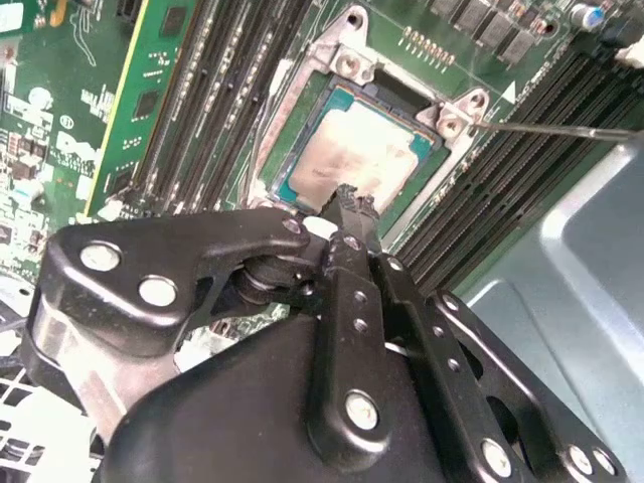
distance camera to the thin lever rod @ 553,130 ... 121 millimetres.
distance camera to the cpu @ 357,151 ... 158 millimetres.
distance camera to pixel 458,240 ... 190 millimetres.
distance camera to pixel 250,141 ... 162 millimetres.
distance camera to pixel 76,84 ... 151 millimetres.
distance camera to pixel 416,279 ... 202 millimetres.
